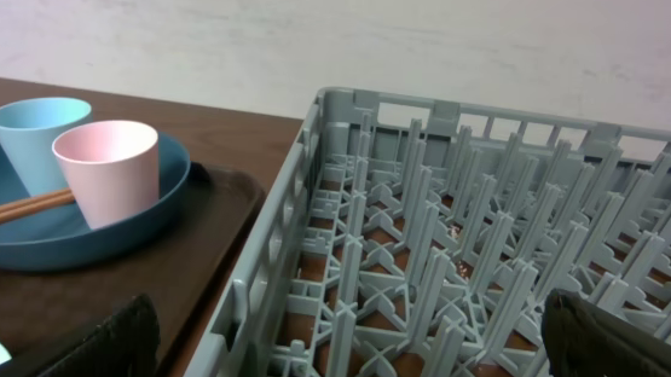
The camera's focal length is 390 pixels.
Q1. Which is more close to camera, point (224, 261) or point (100, 38)?
A1. point (224, 261)

Q2. At what distance from the camera does point (544, 201) appear, in cm? Roughly is fine.
A2. 32

Q3. Check if point (213, 209) is closer to camera than point (370, 63).
A3. Yes.

Q4. How far into the scene is point (391, 331), counting from the camera, in cm? Roughly is fine.
A4. 27

Q5. Guess how far point (524, 373) is from the lens. Give it in cm. Roughly is fine.
A5. 24

Q6. Determine the distance from point (391, 331) to point (224, 261). Give it in cm. Roughly is fine.
A6. 15

